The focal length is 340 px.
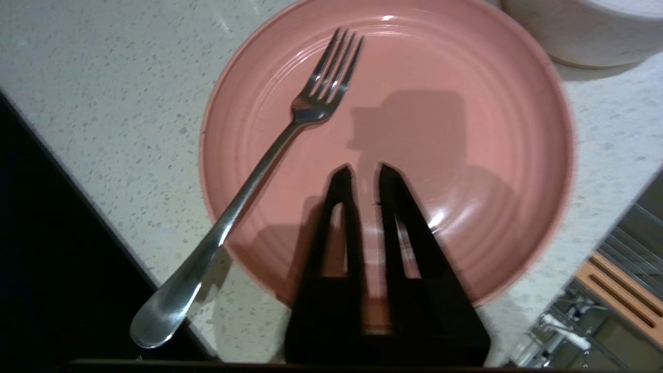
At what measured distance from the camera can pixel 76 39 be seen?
0.25m

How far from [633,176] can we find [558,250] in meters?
0.06

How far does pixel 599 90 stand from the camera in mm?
195

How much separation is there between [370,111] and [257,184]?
7.9cm

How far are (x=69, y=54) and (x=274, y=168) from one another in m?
0.18

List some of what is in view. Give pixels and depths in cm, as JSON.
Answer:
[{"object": "silver fork", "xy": [266, 165], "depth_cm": 19.6}, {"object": "pink plate", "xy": [441, 104], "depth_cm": 19.3}]

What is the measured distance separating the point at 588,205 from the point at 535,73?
0.08m

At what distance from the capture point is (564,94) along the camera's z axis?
16.7 centimetres

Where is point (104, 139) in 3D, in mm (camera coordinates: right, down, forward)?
(-150, -35, 227)

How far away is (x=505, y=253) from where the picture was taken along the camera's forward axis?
0.547 feet

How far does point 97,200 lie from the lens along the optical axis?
0.22 metres

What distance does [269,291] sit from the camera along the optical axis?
0.549 ft

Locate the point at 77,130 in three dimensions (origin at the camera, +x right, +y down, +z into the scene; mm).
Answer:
(-170, -42, 231)

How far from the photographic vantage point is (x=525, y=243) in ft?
0.54

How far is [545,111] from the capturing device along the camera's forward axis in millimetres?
174
